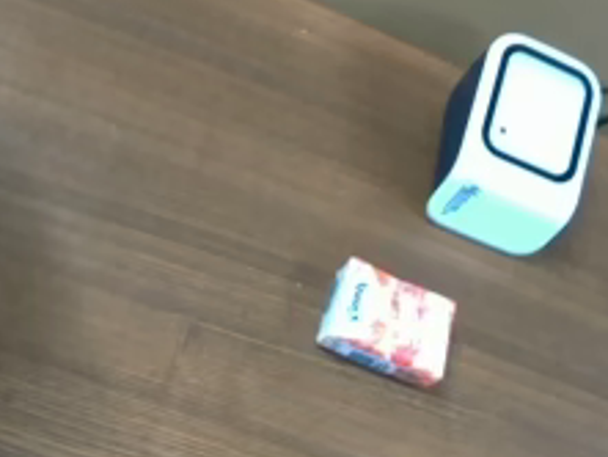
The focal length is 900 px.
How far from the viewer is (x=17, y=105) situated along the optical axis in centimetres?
53.5

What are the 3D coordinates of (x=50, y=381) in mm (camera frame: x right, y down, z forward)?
(-133, 79, 472)

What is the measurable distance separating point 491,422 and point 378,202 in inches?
6.21

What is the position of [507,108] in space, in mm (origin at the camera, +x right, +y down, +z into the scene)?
(134, -79, 584)

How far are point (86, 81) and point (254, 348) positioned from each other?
7.85 inches

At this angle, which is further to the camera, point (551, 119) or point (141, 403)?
point (551, 119)

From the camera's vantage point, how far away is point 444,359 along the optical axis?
569 mm

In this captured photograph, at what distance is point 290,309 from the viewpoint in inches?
21.38

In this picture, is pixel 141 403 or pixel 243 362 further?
pixel 243 362

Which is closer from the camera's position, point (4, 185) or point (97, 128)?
point (4, 185)

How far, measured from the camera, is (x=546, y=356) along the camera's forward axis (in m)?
0.599

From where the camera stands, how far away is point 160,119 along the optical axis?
0.570 m

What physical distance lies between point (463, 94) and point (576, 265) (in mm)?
148

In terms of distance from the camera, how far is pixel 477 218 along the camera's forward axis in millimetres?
599

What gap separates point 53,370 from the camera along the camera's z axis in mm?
475

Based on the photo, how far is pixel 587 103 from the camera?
60.1 cm

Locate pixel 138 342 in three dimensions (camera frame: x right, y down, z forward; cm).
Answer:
(-9.1, 6.2, 49.9)

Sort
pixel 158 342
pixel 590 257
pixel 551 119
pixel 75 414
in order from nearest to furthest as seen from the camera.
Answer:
pixel 75 414
pixel 158 342
pixel 551 119
pixel 590 257

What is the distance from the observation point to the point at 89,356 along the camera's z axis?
485mm

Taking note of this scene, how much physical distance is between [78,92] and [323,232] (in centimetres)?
17.9

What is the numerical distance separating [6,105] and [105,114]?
6.0 centimetres

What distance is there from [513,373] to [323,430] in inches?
5.57

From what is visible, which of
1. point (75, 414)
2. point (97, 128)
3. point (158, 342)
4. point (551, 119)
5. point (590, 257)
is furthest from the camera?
point (590, 257)
